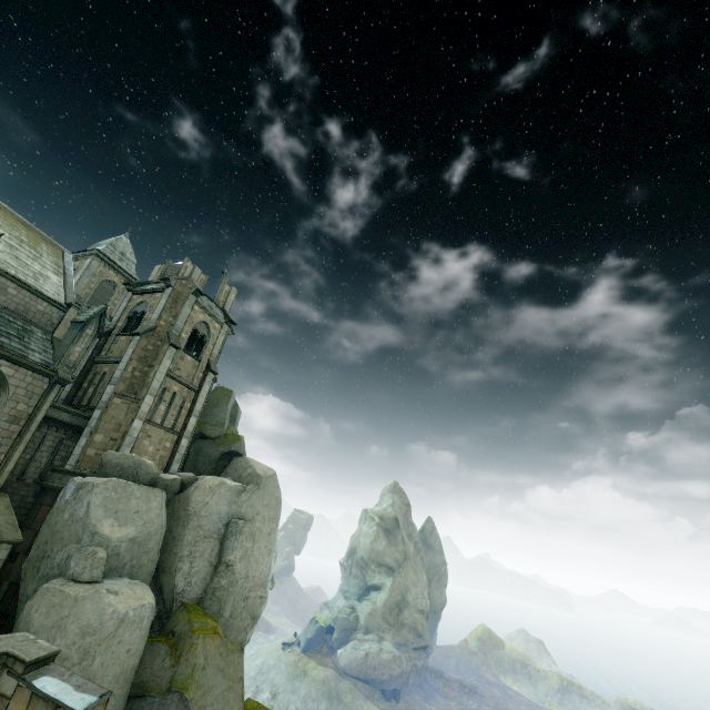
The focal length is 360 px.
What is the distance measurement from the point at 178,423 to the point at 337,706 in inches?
1721

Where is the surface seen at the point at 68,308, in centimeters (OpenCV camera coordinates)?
(-1900, -305, 2352)

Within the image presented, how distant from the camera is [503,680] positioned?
207ft

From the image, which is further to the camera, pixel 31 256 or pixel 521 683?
pixel 521 683

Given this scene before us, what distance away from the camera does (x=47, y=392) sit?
65.0 ft

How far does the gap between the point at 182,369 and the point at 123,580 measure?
13623 millimetres

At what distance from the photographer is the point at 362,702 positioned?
146 feet

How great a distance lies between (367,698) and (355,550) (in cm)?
2179

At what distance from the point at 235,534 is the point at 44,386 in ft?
45.8

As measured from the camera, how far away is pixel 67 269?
1052 inches

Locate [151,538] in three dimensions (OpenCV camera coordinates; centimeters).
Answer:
(-1073, 967, 1870)

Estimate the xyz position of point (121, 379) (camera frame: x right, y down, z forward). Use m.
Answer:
(-15.07, 1.61, 22.91)

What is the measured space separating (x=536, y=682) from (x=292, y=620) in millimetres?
48479

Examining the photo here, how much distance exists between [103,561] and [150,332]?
47.0 ft

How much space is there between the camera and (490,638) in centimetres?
7056

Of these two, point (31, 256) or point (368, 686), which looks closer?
point (31, 256)

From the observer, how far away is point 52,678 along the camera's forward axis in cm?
753

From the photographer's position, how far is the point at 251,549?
2331 cm

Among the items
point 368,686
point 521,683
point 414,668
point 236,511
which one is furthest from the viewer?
point 521,683

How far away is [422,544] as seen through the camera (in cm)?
7212

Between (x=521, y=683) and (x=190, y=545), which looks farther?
(x=521, y=683)

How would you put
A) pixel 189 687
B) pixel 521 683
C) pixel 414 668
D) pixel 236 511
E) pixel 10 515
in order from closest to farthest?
1. pixel 189 687
2. pixel 10 515
3. pixel 236 511
4. pixel 414 668
5. pixel 521 683

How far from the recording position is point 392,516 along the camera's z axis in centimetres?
6644
